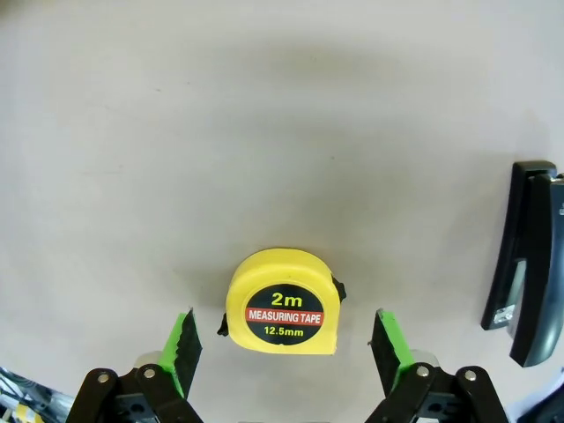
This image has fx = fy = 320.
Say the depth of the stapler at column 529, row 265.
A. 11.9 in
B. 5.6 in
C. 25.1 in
B
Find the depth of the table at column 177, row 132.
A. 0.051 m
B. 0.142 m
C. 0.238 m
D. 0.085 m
B
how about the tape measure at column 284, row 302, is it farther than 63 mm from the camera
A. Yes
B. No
A
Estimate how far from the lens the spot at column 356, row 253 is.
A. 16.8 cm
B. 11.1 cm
A
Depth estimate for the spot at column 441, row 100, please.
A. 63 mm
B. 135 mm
B
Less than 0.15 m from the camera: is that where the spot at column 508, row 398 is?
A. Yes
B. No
B
